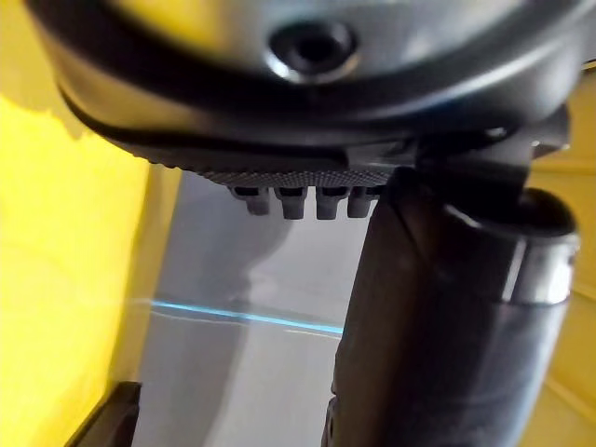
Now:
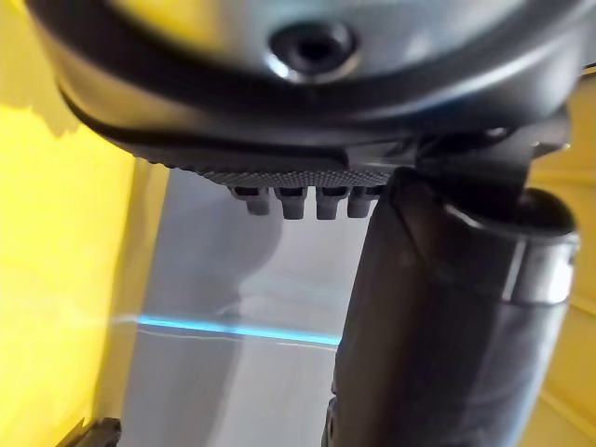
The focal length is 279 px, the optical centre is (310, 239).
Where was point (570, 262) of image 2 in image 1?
on the gripper
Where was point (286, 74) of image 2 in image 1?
moved
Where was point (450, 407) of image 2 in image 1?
on the gripper
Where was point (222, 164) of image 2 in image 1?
on the gripper
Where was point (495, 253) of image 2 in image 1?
on the gripper
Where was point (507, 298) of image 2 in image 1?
moved
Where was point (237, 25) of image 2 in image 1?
moved
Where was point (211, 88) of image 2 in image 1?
on the gripper
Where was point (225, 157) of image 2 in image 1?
on the gripper
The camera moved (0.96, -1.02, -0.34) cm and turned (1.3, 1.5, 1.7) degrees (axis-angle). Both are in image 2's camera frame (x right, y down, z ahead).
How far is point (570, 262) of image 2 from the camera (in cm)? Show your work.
In image 1: it moves with the camera, so can't triangulate
Depth by eye ≈ 4.6 cm
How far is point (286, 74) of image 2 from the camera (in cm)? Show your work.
In image 1: it moved, so can't triangulate
Depth by eye ≈ 4.5 cm
